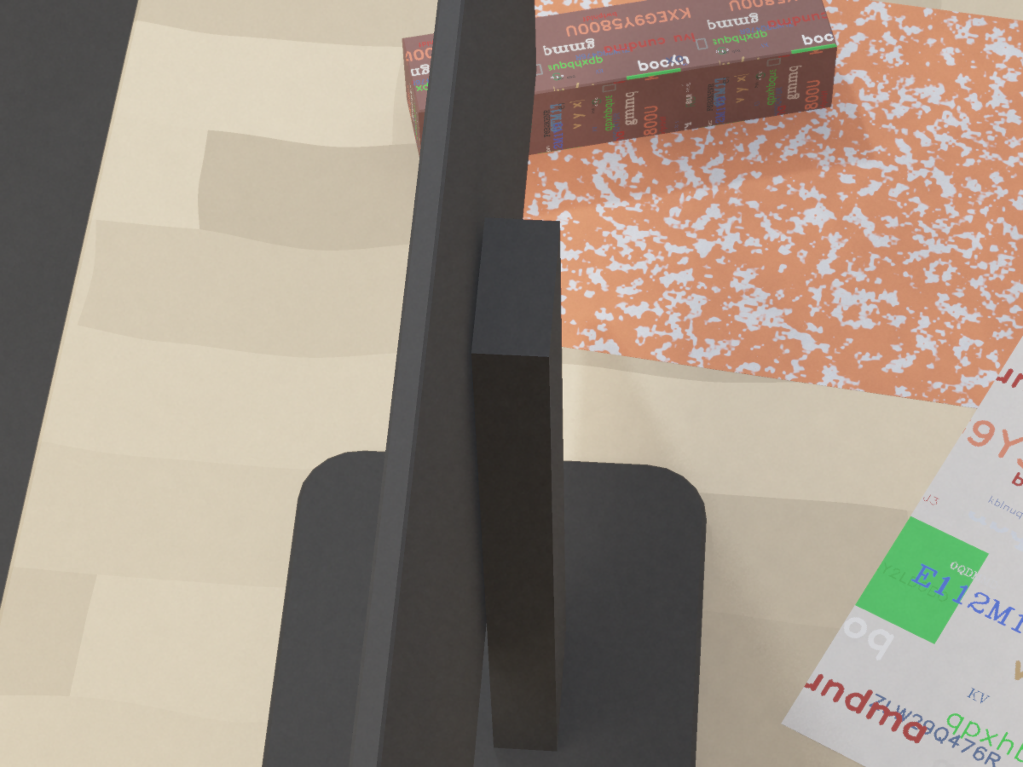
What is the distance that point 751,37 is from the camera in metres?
1.371

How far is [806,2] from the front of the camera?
1382mm

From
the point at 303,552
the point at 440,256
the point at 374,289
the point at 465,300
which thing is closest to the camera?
the point at 440,256

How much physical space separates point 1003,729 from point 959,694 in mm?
23

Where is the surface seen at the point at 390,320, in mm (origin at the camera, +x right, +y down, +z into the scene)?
(-53, -28, 1342)

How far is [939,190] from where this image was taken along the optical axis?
1.375 metres

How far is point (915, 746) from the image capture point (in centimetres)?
121.8

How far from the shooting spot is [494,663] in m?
1.155

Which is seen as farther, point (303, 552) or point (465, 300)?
point (303, 552)

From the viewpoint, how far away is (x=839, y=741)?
1.220 meters

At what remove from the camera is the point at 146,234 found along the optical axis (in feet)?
4.499

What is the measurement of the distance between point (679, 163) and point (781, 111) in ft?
0.178

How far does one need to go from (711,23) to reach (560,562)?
326 mm

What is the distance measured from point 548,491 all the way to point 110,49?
4.687ft

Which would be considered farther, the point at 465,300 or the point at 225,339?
the point at 225,339

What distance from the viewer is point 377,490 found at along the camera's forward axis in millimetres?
1280

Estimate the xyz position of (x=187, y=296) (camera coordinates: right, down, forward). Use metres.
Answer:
(-0.142, -0.038, 1.351)
